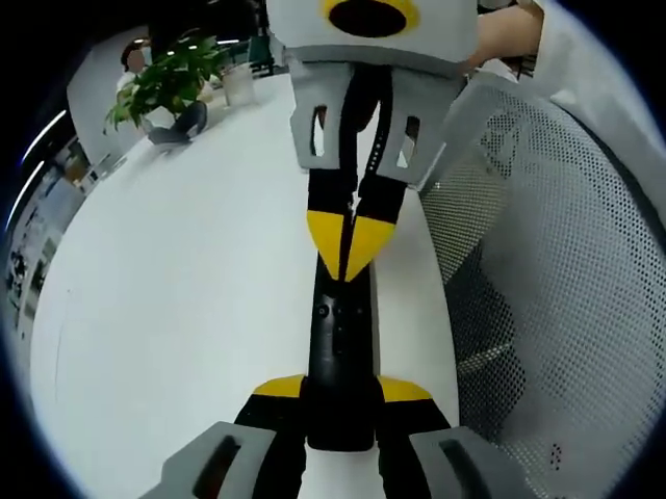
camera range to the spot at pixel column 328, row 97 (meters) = 0.089
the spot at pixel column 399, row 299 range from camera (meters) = 0.161
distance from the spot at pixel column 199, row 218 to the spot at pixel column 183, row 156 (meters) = 0.261
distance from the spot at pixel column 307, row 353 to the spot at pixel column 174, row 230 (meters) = 0.220
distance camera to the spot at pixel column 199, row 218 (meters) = 0.214
